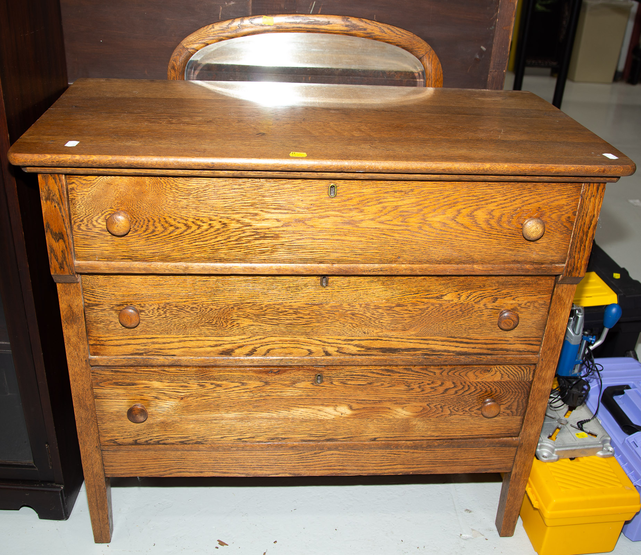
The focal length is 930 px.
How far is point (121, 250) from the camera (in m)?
1.631
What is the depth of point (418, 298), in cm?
171.0
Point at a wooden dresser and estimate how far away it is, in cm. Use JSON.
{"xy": [310, 277], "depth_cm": 168.3}
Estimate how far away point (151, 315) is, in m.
1.692
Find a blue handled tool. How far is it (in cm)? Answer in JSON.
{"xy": [582, 340], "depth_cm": 208.4}
